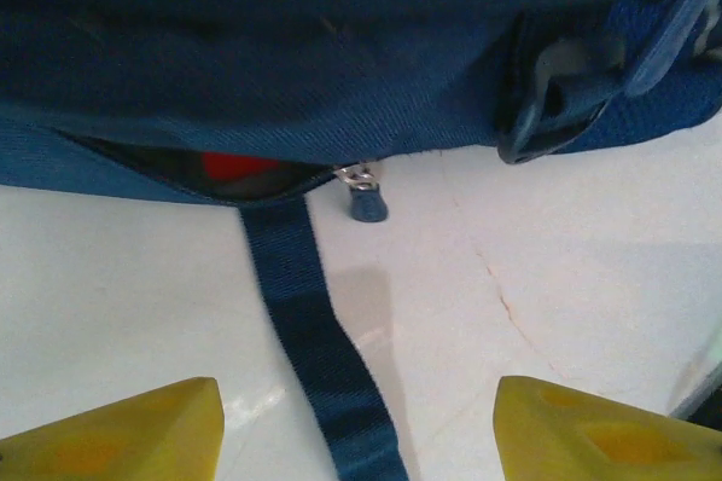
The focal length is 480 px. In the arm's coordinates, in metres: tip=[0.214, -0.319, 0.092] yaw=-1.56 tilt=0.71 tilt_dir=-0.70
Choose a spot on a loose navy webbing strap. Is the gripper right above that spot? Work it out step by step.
Loose navy webbing strap: pixel (314, 334)
Spot straight below the gripper: (251, 337)
Error right in the image ≈ 0.022 m
Error up in the image ≈ -0.001 m
Image right, in the arm's axes = (cos(yaw), sin(yaw)) = (cos(-1.56), sin(-1.56)) = (0.011, -1.000)
Image up, in the arm's axes = (-sin(yaw), cos(yaw)) = (1.000, 0.011)
Move = error right × image right + error up × image up = 0.022 × (0.011, -1.000) + (-0.001) × (1.000, 0.011) = (-0.001, -0.022) m
Goal = tip + move = (0.214, -0.319) + (-0.001, -0.022) = (0.213, -0.341) m
Distance to move = √((-0.001)² + (-0.022)²) = 0.022 m
Lined up (within 0.02 m)? 0.022 ≥ 0.02, so no
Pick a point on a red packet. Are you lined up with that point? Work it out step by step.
Red packet: pixel (236, 167)
Spot straight below the gripper: (251, 337)
Error right in the image ≈ -0.010 m
Error up in the image ≈ 0.053 m
Image right, in the arm's axes = (cos(yaw), sin(yaw)) = (cos(-1.56), sin(-1.56)) = (0.011, -1.000)
Image up, in the arm's axes = (-sin(yaw), cos(yaw)) = (1.000, 0.011)
Move = error right × image right + error up × image up = -0.010 × (0.011, -1.000) + 0.053 × (1.000, 0.011) = (0.053, 0.011) m
Goal = tip + move = (0.214, -0.319) + (0.053, 0.011) = (0.267, -0.308) m
Distance to move = √(0.053² + 0.011²) = 0.054 m
Lined up (within 0.02 m)? 0.054 ≥ 0.02, so no
